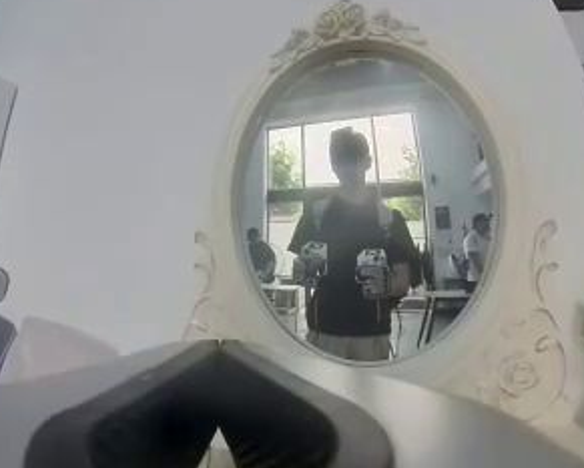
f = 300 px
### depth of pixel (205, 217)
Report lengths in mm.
578mm

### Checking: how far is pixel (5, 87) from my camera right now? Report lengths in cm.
92cm

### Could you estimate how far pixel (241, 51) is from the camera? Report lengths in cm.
59cm

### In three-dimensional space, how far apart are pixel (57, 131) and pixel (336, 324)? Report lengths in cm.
103cm

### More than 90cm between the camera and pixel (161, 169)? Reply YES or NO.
NO

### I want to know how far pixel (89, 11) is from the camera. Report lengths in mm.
833mm

